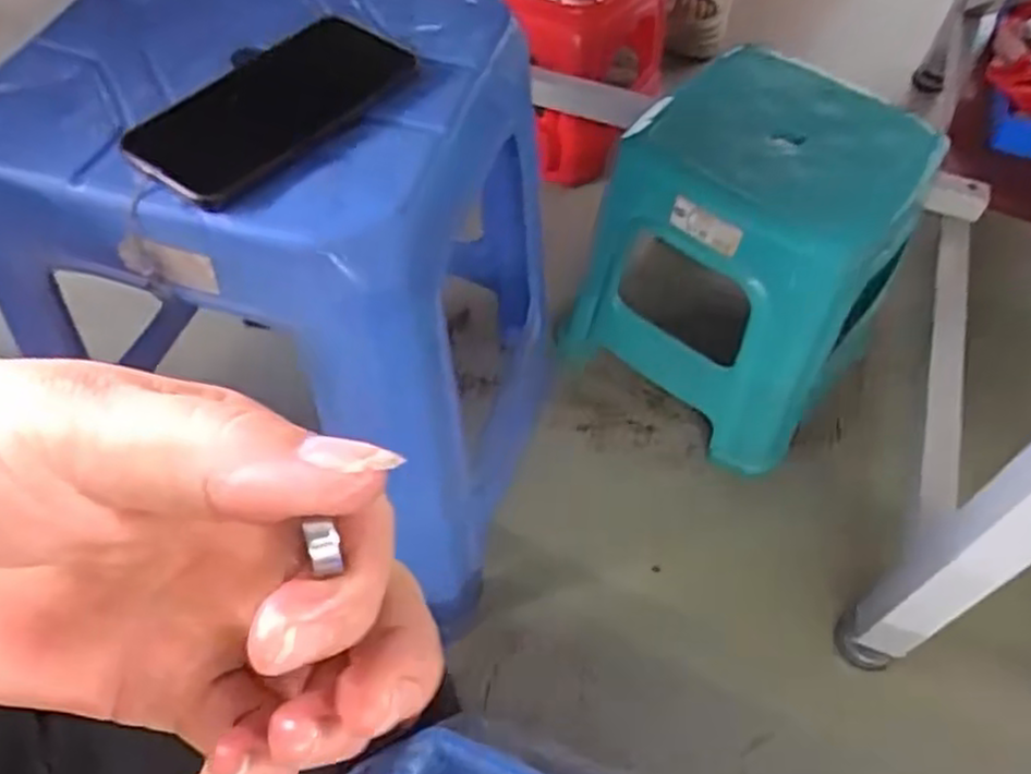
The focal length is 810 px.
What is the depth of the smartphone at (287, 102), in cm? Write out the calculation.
Edge pixels: (156, 180), (392, 42)
Real size parallel to the image plane ≈ 15.2 cm
Size in pixels = sqrt((392 - 156)^2 + (180 - 42)^2) = 273 px
Depth = focal length * real size / size in pixels = 810 * 15.2 / 273 = 45.1 cm
